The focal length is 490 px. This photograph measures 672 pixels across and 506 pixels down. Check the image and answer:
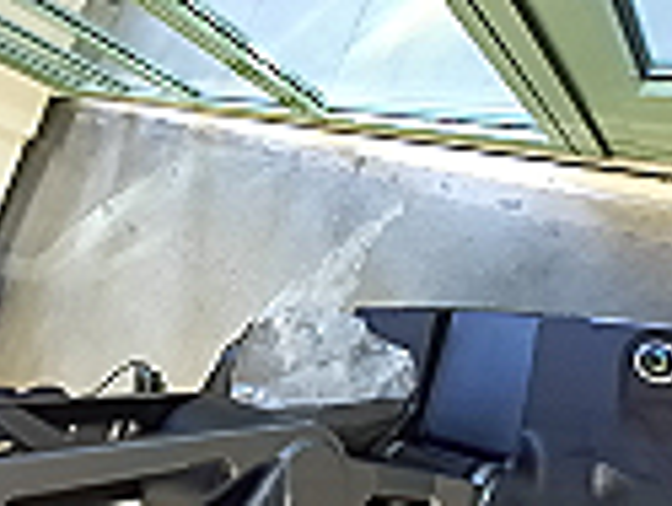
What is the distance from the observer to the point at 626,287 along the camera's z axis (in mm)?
874

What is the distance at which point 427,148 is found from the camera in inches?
52.05

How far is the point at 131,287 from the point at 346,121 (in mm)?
1420

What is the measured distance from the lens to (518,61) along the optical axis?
74.1 cm

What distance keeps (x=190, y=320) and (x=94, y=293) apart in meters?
0.990

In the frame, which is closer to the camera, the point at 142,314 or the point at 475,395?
the point at 475,395

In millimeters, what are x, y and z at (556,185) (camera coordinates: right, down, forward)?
(484, -148, 1031)

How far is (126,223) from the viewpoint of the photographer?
8.533 ft

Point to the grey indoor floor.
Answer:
[529,255]

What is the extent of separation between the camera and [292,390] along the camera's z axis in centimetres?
65.7

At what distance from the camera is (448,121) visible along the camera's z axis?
3.976 ft

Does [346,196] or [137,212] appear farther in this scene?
[137,212]

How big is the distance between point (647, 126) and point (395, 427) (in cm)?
65.4

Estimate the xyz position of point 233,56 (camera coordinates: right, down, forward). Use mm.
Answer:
(-277, -538, 1353)

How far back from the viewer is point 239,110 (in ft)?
6.440

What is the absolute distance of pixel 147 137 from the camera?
2757mm

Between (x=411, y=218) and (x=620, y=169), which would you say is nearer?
(x=620, y=169)

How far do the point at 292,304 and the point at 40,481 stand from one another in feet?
1.378
